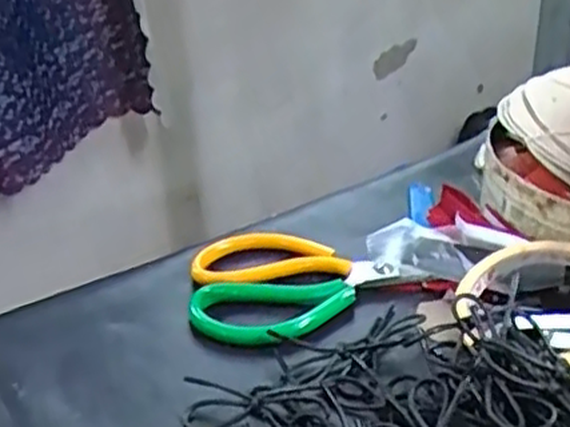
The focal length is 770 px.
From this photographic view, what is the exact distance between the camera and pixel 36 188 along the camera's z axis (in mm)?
1212

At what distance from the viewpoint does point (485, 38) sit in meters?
1.760

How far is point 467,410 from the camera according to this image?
1.207 feet

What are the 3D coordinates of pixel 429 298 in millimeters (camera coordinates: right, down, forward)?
(88, 52, 473)

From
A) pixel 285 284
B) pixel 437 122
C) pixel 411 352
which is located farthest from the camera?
pixel 437 122

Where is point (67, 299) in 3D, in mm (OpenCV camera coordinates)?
(-137, 54, 489)

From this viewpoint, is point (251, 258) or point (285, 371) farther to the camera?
point (251, 258)

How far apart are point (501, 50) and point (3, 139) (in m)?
1.155

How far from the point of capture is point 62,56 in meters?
1.200

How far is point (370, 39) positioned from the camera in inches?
61.43

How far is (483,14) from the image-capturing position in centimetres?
172.8

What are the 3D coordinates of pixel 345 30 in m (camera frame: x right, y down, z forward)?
(0.115, -0.352, 1.482)

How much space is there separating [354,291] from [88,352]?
0.159m

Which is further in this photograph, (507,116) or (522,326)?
(507,116)

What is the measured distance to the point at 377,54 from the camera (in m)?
1.599

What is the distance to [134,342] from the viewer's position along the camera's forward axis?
44.3 cm

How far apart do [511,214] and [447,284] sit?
66mm

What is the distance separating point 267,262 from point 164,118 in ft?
2.510

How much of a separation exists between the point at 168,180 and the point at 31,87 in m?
0.277

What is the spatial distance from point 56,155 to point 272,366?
2.991 ft

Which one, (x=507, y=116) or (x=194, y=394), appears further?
(x=507, y=116)

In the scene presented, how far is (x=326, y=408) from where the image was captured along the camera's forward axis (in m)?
0.386

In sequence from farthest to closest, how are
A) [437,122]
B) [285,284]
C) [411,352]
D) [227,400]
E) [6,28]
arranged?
[437,122] > [6,28] > [285,284] > [411,352] > [227,400]
